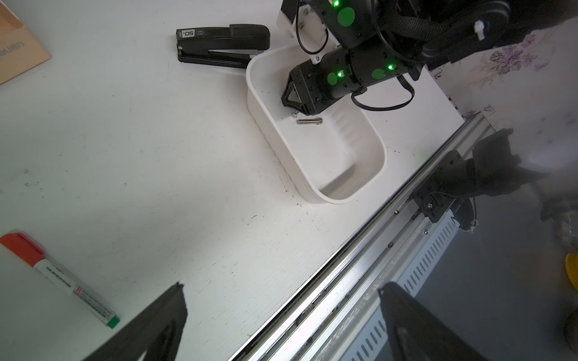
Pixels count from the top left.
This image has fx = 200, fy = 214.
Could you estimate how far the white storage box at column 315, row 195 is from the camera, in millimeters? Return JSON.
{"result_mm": 288}
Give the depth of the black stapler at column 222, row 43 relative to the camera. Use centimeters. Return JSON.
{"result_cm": 32.3}
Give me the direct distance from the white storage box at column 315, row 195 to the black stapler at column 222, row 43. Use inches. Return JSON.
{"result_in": 10.6}
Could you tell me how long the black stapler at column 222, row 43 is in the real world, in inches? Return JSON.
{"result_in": 5.8}
